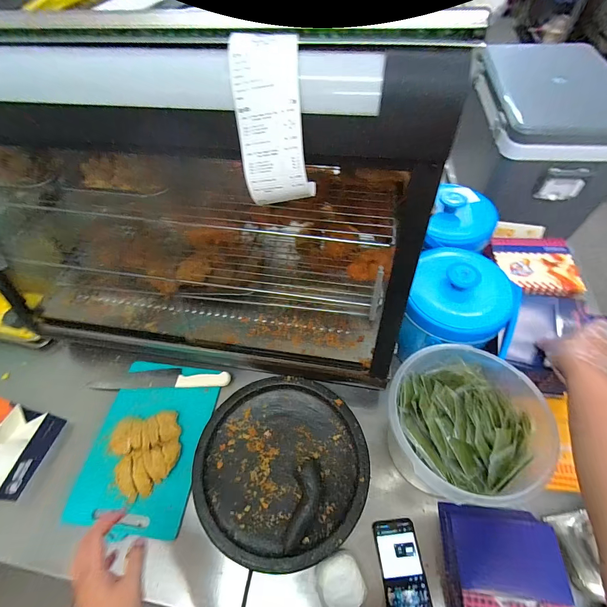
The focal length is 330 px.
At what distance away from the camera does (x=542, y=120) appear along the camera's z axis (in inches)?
35.54

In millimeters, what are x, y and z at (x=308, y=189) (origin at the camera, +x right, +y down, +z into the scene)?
(6, -147, 420)

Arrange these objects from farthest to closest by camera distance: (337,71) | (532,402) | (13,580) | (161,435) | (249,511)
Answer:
1. (13,580)
2. (161,435)
3. (249,511)
4. (532,402)
5. (337,71)

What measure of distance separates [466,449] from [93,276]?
93.6cm

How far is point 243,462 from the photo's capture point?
0.683 meters

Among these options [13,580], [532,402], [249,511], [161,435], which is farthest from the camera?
[13,580]

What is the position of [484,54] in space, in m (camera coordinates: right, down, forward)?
(0.518, -0.709, 0.928)

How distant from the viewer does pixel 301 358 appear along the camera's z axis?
0.729m

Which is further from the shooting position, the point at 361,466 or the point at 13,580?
the point at 13,580

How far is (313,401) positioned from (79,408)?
2.517 feet

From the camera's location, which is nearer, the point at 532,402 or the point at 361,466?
the point at 532,402

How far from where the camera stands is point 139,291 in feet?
2.703

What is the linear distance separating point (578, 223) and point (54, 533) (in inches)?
75.24

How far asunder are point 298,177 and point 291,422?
1.740 feet

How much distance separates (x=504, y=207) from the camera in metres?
0.885

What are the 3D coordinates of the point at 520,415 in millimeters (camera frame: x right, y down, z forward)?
(376, 194, 563)

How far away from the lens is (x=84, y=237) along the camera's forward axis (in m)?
0.847

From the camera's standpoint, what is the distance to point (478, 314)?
0.613m

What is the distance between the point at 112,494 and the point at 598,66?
1517mm

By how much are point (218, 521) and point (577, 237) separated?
8.202 ft

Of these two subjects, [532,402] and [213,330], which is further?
[213,330]

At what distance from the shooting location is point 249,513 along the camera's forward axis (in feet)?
2.059

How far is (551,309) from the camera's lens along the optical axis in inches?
27.37
